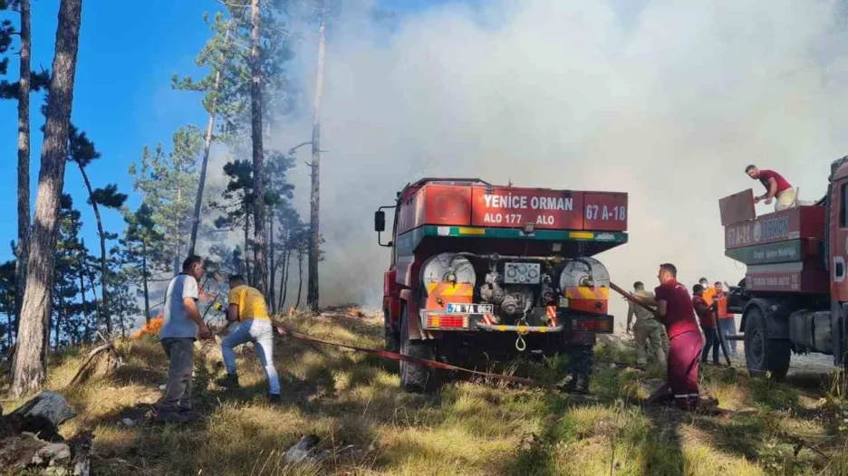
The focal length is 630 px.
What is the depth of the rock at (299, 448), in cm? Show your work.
Opposite edges: (286, 462), (317, 435)
True size ≈ 32.1 cm
Apparent size = √((317 − 286)² + (462 − 435)²) = 41 px
Distance = focal length × true size / apparent size = 630 × 32.1 / 41 = 493.2 cm
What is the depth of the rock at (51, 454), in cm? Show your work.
Opposite edges: (34, 454), (70, 454)
True size ≈ 22.3 cm
Apparent size = 70 − 34 = 36 px
Distance = focal length × true size / apparent size = 630 × 22.3 / 36 = 390.2 cm
